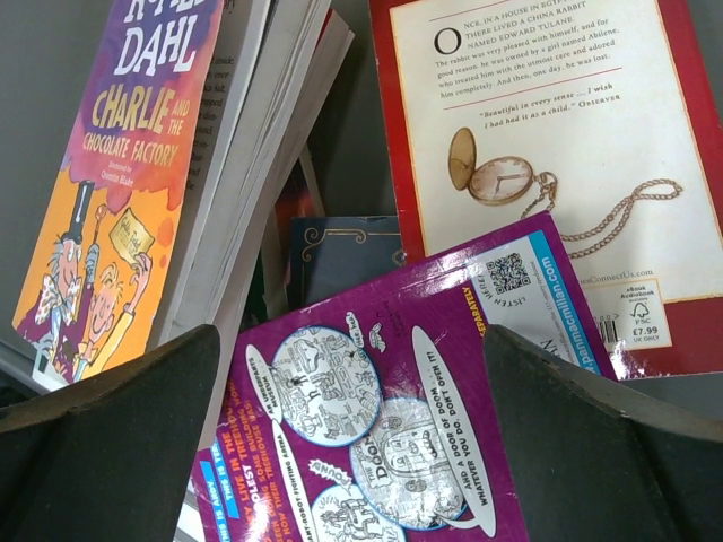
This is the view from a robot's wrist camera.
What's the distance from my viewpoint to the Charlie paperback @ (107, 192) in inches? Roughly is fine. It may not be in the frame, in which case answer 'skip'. Close to 8 in.
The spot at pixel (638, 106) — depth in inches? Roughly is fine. 7 in or so.
